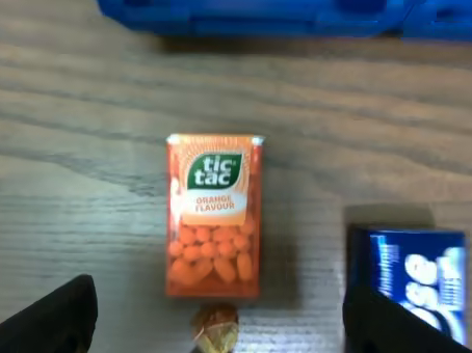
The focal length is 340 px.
The straight-line distance between the gripper tips and the blue box at pixel (408, 283) is 8 centimetres.
In the wrist camera image, pointing straight at the gold candy at pixel (215, 330) requires the gripper to move down.
From the fingertips, the distance to the orange box at pixel (212, 216) comes to 4 centimetres.
